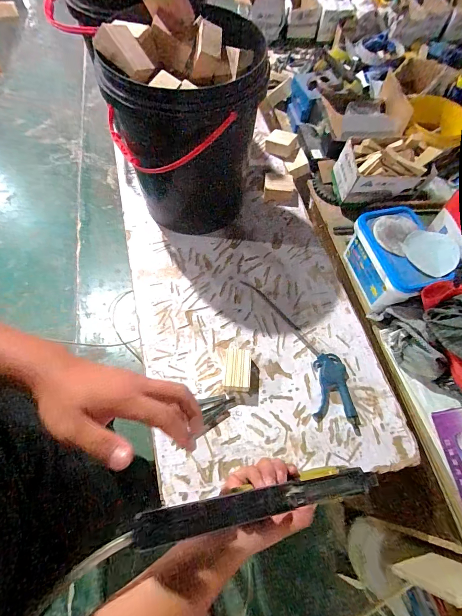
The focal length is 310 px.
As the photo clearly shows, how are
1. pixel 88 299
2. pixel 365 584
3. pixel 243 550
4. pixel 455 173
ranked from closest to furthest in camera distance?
pixel 243 550 < pixel 455 173 < pixel 365 584 < pixel 88 299

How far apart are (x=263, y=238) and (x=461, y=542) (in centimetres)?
80.2

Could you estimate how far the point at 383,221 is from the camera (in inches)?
29.62

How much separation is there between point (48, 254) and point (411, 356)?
192.4cm

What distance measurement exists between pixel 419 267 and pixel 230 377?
494 millimetres

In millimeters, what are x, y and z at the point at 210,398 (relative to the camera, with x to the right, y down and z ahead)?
(-43, 193, 668)

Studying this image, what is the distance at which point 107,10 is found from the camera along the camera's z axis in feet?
2.207

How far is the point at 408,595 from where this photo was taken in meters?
0.897

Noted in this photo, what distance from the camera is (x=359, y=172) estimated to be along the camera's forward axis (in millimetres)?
849

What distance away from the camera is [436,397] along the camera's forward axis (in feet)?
2.311

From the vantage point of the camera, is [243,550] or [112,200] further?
[112,200]

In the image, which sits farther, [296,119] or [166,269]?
[296,119]

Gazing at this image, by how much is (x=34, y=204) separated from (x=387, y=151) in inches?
82.83

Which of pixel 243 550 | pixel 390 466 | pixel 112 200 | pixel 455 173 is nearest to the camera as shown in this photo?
pixel 243 550

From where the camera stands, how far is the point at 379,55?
1291mm

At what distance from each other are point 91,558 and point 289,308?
1.962ft

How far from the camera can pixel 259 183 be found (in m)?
1.026

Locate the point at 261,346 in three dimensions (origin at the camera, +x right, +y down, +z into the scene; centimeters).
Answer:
(7.1, 9.0, 72.8)

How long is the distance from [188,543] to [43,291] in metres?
1.737

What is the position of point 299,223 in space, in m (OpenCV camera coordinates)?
(0.200, -0.245, 0.906)

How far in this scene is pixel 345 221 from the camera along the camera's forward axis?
0.914 m

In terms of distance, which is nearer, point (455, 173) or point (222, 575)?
point (222, 575)

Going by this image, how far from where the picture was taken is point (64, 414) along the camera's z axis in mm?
276
